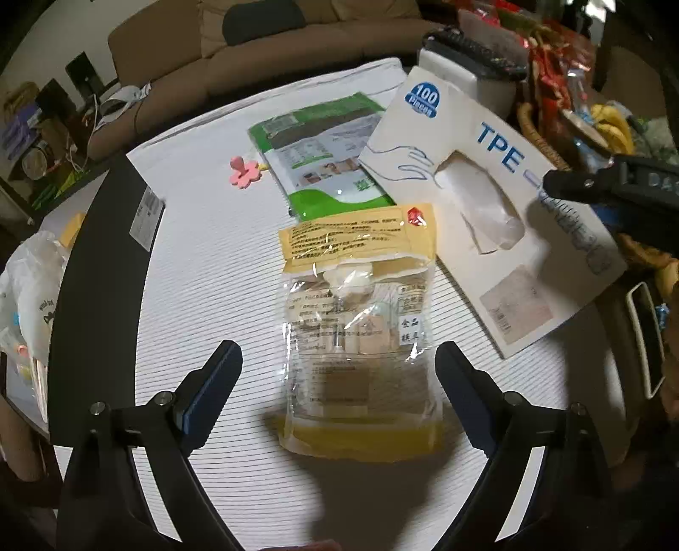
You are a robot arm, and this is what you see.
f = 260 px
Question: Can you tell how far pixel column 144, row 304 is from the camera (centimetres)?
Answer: 25.4

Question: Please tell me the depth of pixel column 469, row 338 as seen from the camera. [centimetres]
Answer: 20.5

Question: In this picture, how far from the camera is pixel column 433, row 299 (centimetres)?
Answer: 22.6

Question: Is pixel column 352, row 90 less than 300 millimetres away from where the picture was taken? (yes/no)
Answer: no

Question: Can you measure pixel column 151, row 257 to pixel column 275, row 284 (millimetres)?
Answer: 192

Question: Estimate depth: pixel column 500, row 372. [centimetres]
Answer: 18.7

